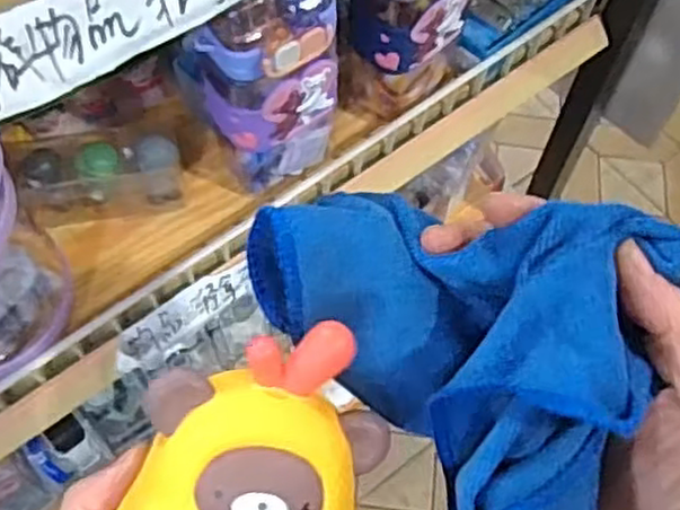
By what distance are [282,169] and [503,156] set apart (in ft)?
3.457

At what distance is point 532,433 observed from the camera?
264mm

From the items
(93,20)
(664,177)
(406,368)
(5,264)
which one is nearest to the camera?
(406,368)

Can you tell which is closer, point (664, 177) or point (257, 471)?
point (257, 471)

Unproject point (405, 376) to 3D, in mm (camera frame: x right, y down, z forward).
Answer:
(24, 44, 294)

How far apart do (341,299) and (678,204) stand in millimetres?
1410

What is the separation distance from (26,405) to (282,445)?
1.118 feet

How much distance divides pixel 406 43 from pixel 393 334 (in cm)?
30.5

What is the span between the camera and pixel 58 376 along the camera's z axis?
54.7 centimetres

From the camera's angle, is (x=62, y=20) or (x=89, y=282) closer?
(x=62, y=20)

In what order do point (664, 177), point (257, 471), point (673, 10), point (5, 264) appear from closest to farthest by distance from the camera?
point (257, 471) → point (5, 264) → point (673, 10) → point (664, 177)

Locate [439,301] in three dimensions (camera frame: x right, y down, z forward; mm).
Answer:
(36, 17, 293)

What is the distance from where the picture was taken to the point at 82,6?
0.319 metres

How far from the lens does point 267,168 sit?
0.573 meters

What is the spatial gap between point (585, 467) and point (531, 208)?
0.087m

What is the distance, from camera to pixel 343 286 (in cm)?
28.9

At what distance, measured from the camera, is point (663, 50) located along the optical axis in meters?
0.697

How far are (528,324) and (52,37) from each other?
0.212 m

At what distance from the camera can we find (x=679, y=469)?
264 millimetres

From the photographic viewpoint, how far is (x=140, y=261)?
0.580 metres

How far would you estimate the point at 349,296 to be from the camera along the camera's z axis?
0.953ft

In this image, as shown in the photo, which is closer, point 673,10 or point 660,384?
point 660,384

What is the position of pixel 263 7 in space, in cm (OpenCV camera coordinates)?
(-4.3, -13.7, 44.8)
